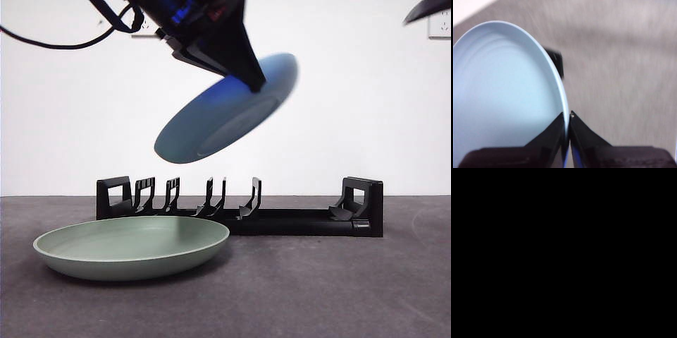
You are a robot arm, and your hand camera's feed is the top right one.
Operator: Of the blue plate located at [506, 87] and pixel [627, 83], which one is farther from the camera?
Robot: My answer is pixel [627, 83].
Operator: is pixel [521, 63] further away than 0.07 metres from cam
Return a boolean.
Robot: true
